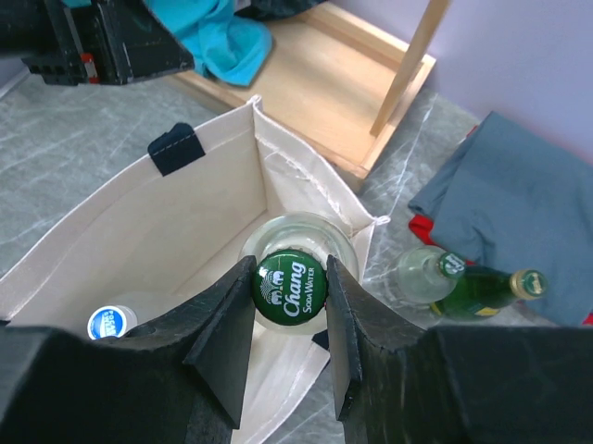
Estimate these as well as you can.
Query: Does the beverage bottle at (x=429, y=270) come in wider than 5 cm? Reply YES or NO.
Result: YES
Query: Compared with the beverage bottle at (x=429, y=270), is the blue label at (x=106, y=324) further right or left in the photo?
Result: left
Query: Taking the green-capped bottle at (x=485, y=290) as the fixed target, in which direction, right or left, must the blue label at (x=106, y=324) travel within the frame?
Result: right
